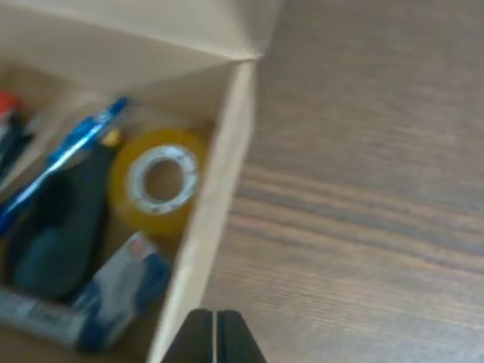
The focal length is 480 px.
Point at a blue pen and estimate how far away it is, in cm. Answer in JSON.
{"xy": [93, 128], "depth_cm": 26.3}
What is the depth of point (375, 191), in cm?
25.7
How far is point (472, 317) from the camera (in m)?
0.242
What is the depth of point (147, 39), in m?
0.179
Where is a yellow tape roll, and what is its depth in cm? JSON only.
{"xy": [156, 174], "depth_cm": 25.6}
